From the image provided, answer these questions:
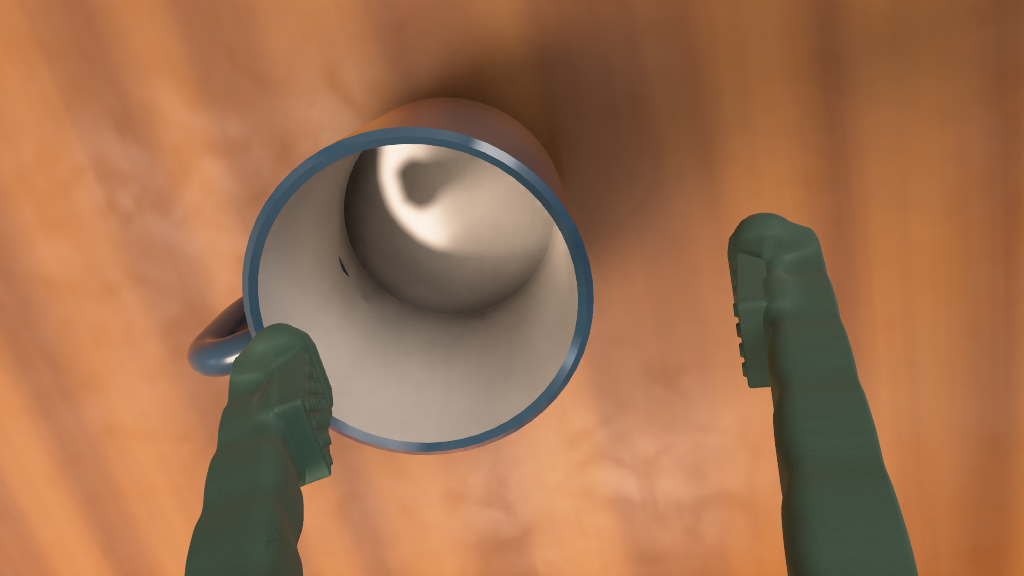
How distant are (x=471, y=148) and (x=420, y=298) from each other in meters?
0.119

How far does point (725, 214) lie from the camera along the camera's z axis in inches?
10.84

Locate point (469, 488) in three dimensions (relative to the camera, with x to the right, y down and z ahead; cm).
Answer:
(-1.9, 8.8, 31.9)

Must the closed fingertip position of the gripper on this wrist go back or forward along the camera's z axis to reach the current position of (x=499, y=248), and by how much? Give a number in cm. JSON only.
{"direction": "forward", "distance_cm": 10.1}

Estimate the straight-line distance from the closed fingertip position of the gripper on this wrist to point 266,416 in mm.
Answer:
63

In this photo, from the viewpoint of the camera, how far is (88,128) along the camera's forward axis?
26.6 cm

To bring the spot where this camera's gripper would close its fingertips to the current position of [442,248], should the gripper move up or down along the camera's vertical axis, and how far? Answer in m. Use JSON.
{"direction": "up", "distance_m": 0.022}

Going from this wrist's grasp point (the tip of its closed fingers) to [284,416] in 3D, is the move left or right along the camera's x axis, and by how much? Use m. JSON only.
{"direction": "left", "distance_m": 0.045}

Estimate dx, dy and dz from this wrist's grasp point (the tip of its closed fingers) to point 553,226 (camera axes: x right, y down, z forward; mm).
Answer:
(13, -30, 98)

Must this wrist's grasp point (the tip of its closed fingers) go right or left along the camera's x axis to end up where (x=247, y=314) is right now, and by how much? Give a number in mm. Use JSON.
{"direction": "left", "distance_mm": 71}

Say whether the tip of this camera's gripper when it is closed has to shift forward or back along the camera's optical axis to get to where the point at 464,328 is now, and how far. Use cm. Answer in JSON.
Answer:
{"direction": "forward", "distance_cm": 9.7}

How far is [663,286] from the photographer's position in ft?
0.937

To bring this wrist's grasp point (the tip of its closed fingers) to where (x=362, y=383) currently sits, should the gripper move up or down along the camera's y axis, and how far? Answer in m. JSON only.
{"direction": "down", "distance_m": 0.022}

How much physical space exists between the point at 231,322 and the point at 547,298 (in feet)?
0.337

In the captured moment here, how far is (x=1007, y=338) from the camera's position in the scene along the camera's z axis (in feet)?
0.958

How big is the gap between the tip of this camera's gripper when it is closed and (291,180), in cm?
6.4

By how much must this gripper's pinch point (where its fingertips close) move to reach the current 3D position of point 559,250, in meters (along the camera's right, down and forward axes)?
(0.013, -0.019, 0.070)

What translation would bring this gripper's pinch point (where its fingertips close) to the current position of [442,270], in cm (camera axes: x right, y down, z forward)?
(-2.9, -1.3, 10.4)

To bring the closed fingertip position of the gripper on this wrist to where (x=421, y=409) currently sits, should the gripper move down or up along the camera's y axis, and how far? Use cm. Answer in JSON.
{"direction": "down", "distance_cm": 3.0}

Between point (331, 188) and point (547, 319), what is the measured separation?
8.3cm
